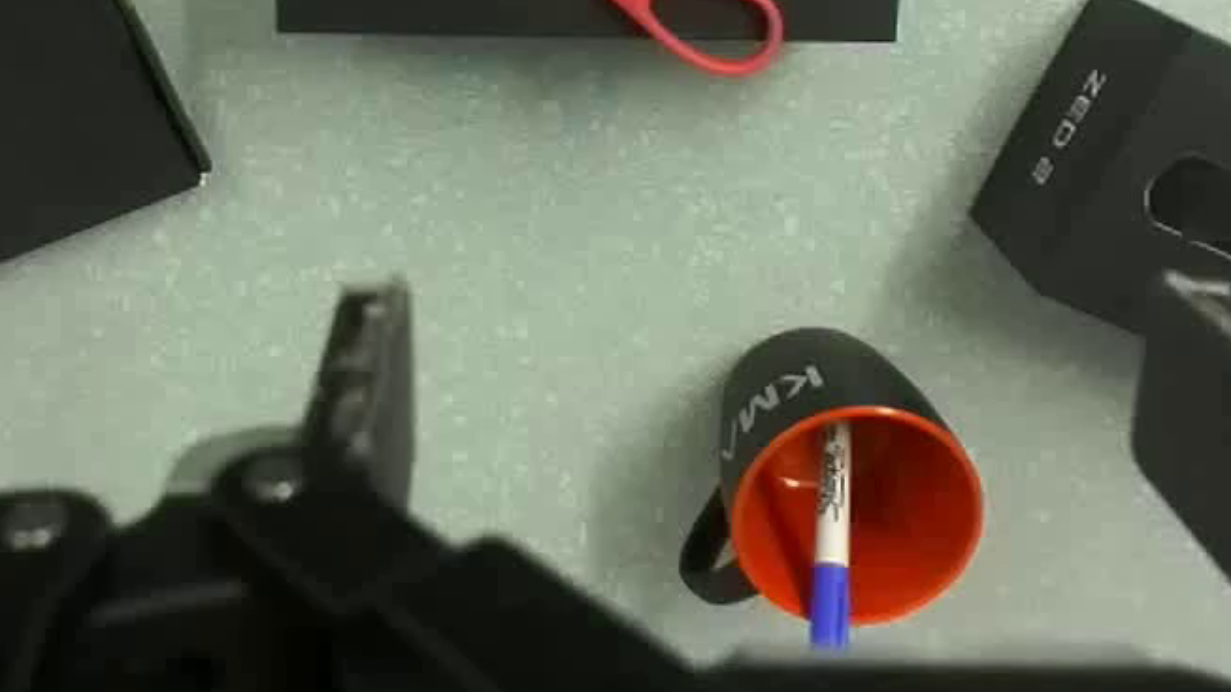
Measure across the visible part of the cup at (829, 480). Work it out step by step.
Physical span ≈ 9.5 cm
Edges: (718, 452), (981, 519)
Span in pixels = sqrt((981 - 718)^2 + (519 - 452)^2) = 271 px
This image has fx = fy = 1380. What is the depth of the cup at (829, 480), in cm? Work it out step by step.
Depth = focal length * physical span / span in pixels = 1380 * 9.5 / 271 = 48.4 cm
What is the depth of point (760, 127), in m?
0.535
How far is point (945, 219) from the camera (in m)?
0.544
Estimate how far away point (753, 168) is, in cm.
54.0
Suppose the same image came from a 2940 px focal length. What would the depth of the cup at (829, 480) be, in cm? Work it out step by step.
Depth = focal length * physical span / span in pixels = 2940 * 9.5 / 271 = 103.1 cm
